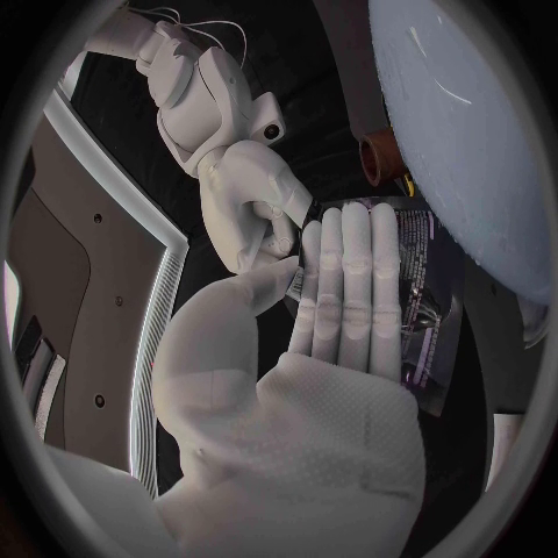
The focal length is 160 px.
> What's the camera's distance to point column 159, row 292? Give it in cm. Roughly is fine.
116 centimetres
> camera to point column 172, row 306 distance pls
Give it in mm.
1234 millimetres
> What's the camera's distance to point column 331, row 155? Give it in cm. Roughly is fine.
84 centimetres
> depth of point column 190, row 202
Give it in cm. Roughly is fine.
123 centimetres
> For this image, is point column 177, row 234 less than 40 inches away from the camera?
no
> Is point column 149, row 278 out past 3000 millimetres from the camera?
no
